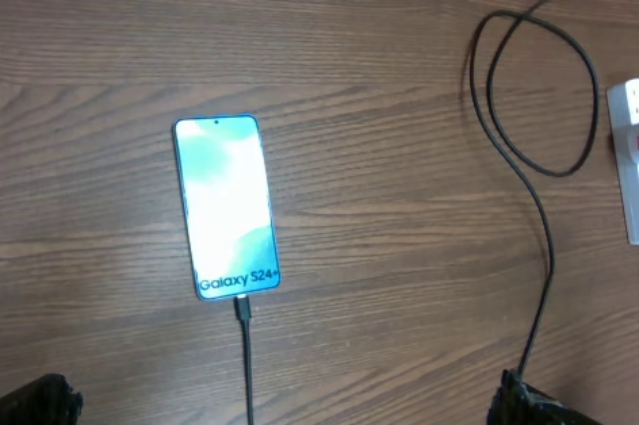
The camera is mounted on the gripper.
Q1. Left/right offset of the phone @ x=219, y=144 with respect to the end effector, in centimetres? Tell me briefly.
A1. About 5.9 centimeters left, I think.

Q2. Please estimate how far the phone lies ahead of the gripper tips along its pointing axis. Measure in centimetres. Tell me briefly.
A2. Close to 31.3 centimeters.

